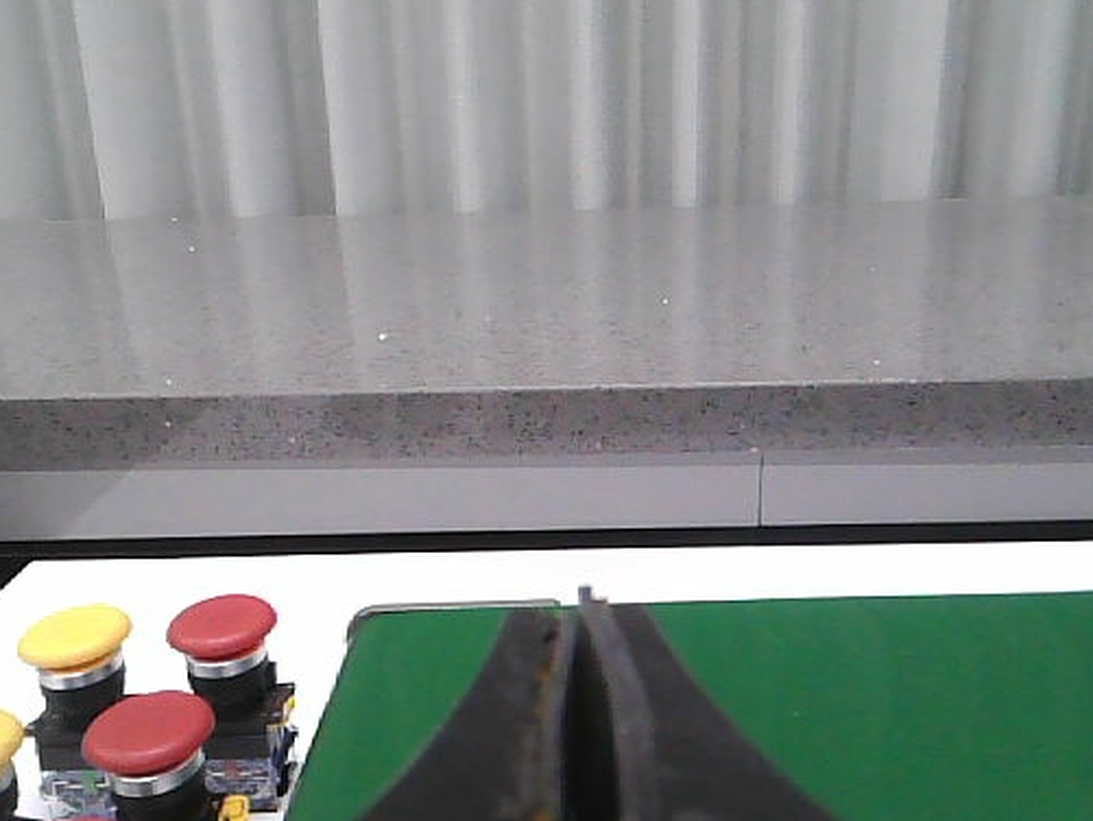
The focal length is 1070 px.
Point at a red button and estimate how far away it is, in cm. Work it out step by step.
Location: (221, 625)
Opposite edges: (169, 628), (271, 628)
Apparent size = 271 - 169 = 102 px
Actual size ≈ 3.6 cm
Depth = focal length · actual size / apparent size = 1070 · 3.6 / 102 = 37.8 cm
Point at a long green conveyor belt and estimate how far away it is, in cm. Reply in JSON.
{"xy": [919, 734], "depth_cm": 32.6}
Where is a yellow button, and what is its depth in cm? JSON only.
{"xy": [75, 638], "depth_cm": 38.5}
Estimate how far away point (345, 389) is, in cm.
57.2
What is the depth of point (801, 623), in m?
0.387
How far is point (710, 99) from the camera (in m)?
1.059
